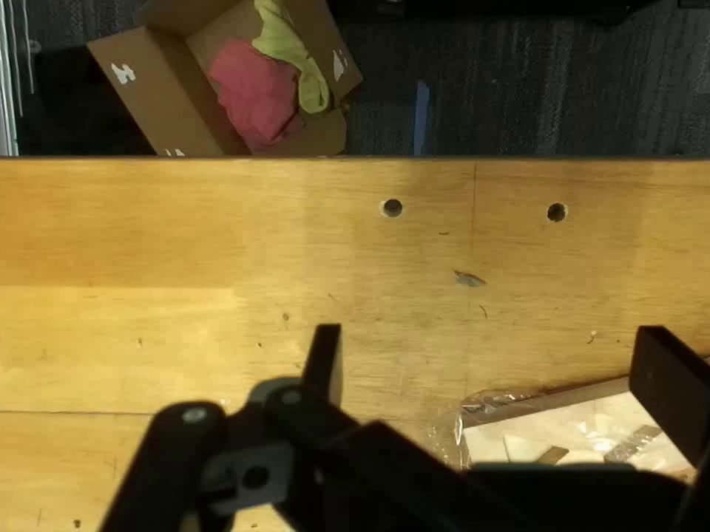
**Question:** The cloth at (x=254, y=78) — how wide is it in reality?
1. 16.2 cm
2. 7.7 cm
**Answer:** 1. 16.2 cm

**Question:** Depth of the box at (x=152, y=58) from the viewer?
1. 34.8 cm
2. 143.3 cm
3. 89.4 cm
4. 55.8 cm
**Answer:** 3. 89.4 cm

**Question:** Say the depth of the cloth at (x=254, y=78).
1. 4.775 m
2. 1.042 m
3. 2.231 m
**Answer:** 2. 1.042 m

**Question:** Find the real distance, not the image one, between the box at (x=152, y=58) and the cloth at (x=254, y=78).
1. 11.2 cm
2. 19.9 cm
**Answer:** 2. 19.9 cm

